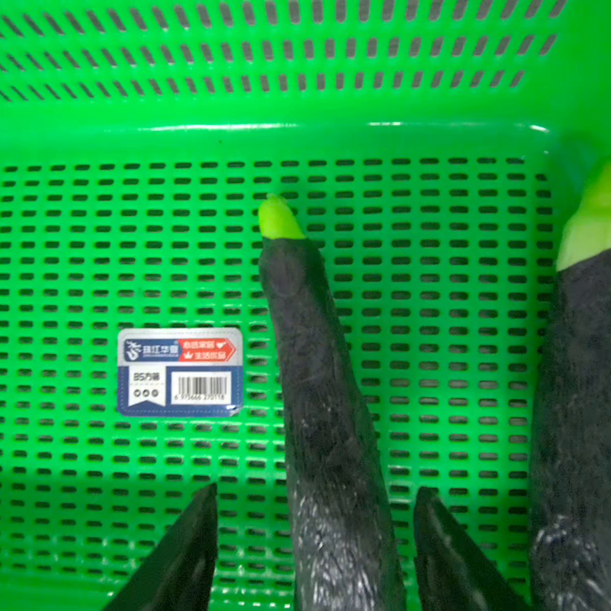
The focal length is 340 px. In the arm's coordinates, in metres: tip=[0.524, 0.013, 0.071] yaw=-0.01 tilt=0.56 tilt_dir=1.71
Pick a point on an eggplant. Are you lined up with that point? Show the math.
Eggplant: at (325, 396)
Where the gripper would land: (332, 450)
Gap right in the image ~ 0.000 m
Gap up in the image ~ 0.027 m
Image right, in the arm's axes = (cos(yaw), sin(yaw)) = (cos(-0.01), sin(-0.01)) = (1.000, -0.010)
Image up, in the arm's axes = (-sin(yaw), cos(yaw)) = (0.010, 1.000)
Move = gap right * image right + gap up * image up = 0.000 * (1.000, -0.010) + 0.027 * (0.010, 1.000) = (0.000, 0.027) m
Goal = tip + move = (0.524, 0.013) + (0.000, 0.027) = (0.524, 0.040) m
Distance to move = sqrt(0.000**2 + 0.027**2) = 0.027 m
Lined up (within 0.02 m)? 0.027 >= 0.02, so no
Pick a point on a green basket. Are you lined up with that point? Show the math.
Green basket: at (61, 238)
Where the gripper would land: (332, 450)
Gap right in the image ~ -0.122 m
Gap up in the image ~ 0.084 m
Image right, in the arm's axes = (cos(yaw), sin(yaw)) = (cos(-0.01), sin(-0.01)) = (1.000, -0.010)
Image up, in the arm's axes = (-sin(yaw), cos(yaw)) = (0.010, 1.000)
Move = gap right * image right + gap up * image up = -0.122 * (1.000, -0.010) + 0.084 * (0.010, 1.000) = (-0.121, 0.085) m
Goal = tip + move = (0.524, 0.013) + (-0.121, 0.085) = (0.403, 0.098) m
Distance to move = sqrt((-0.121)**2 + 0.085**2) = 0.148 m
Lined up (within 0.02 m)? 0.148 >= 0.02, so no
